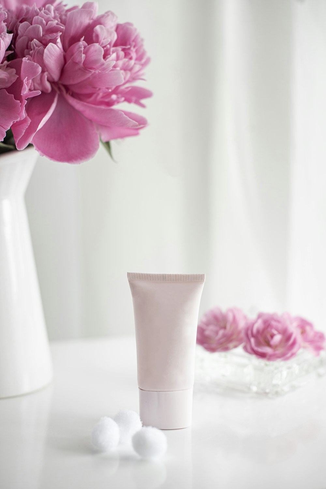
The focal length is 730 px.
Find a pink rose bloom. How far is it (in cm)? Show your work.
Pixel: (272, 337)
Edge pixels: (244, 332), (300, 342)
Apparent size = √((300 - 244)² + (342 - 332)²) = 57 px
Physical size ≈ 4.5 cm
Distance from the camera = focal length × physical size / apparent size = 730 × 4.5 / 57 = 57.6 cm
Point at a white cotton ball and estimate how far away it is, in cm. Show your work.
Pixel: (150, 442)
Edge pixels: (132, 438), (167, 446)
Apparent size = √((167 - 132)² + (446 - 438)²) = 36 px
Physical size ≈ 2.2 cm
Distance from the camera = focal length × physical size / apparent size = 730 × 2.2 / 36 = 44.6 cm
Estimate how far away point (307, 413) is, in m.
0.541
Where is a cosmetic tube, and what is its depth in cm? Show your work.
Pixel: (165, 344)
Edge pixels: (165, 274), (165, 428)
Apparent size = 428 - 274 = 154 px
Physical size ≈ 10.1 cm
Distance from the camera = focal length × physical size / apparent size = 730 × 10.1 / 154 = 47.9 cm
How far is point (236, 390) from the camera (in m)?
0.589
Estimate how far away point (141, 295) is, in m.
0.488
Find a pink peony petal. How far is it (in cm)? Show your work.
Pixel: (104, 114)
Edge pixels: (64, 96), (141, 126)
Apparent size = √((141 - 64)² + (126 - 96)²) = 83 px
Physical size ≈ 5.8 cm
Distance from the camera = focal length × physical size / apparent size = 730 × 5.8 / 83 = 51.0 cm
